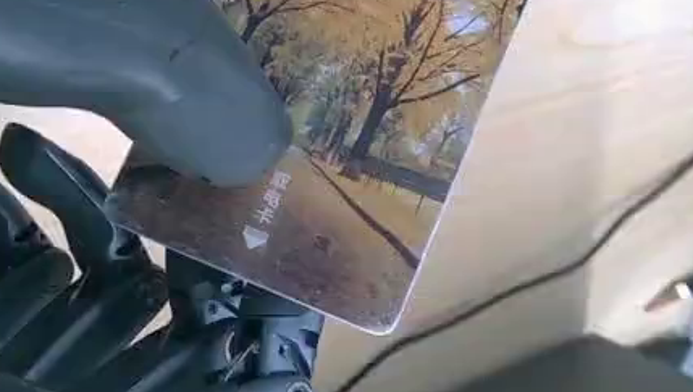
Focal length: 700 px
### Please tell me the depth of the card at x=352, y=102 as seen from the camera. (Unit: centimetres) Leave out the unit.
12.9

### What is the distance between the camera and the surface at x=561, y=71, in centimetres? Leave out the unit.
37.3

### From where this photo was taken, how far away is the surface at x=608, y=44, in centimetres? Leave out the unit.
37.9

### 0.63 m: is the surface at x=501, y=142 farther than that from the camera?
no

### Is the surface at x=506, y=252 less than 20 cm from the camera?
no

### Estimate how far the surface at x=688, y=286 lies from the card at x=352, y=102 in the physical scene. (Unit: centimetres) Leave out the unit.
50.4

